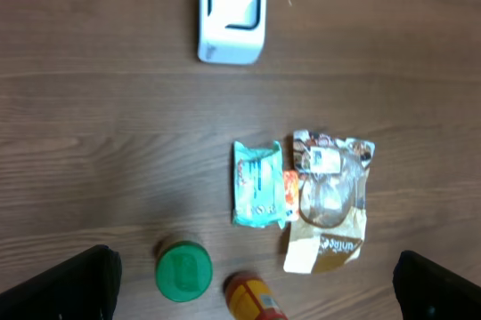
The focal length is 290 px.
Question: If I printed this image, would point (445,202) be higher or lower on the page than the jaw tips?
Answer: higher

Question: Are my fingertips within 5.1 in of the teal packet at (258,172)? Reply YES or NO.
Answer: NO

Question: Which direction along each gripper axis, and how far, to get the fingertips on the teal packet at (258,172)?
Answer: 0.2 in to the right; 4.9 in down; 11.7 in forward

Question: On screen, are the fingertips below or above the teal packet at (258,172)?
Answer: below

